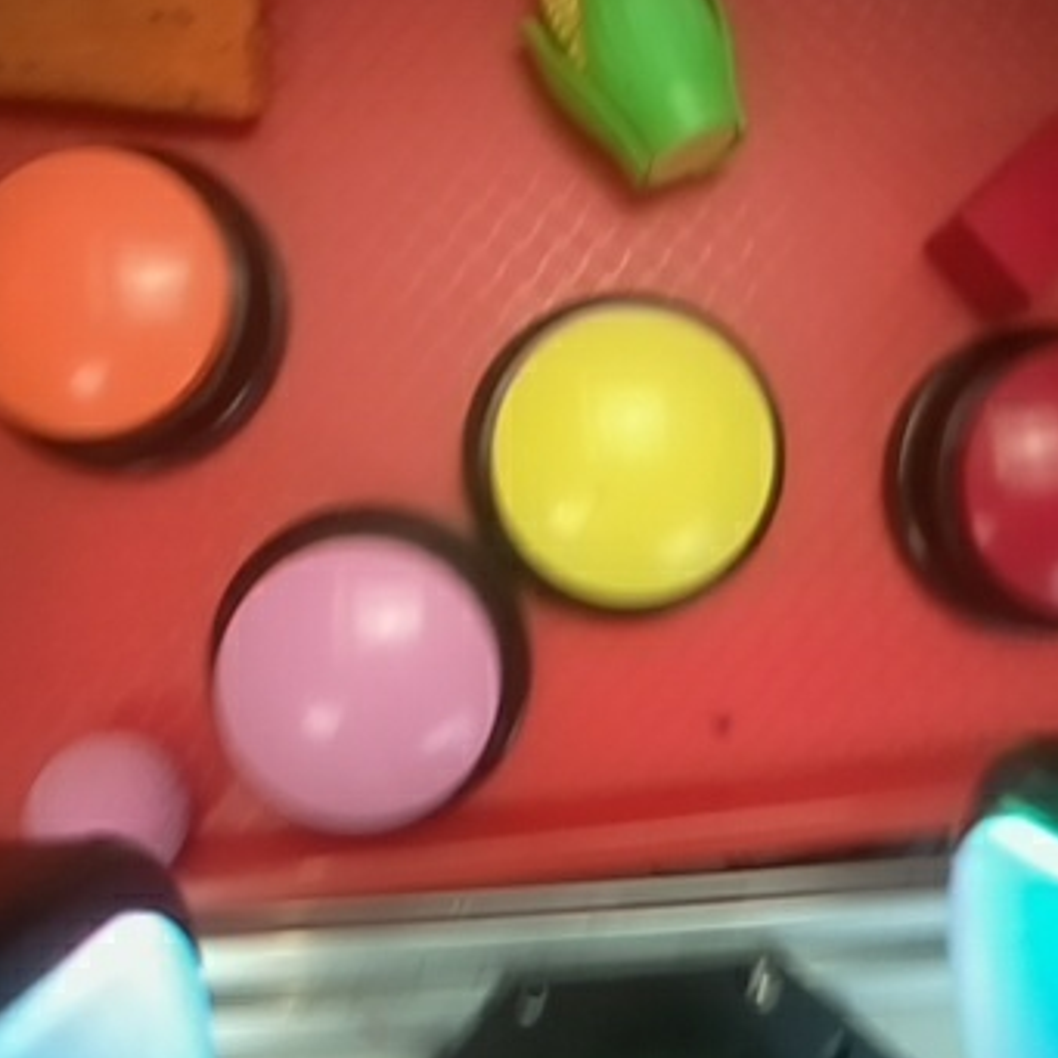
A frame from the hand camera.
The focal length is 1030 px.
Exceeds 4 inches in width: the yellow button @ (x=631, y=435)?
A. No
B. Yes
A. No
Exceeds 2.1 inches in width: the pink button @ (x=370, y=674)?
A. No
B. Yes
B. Yes
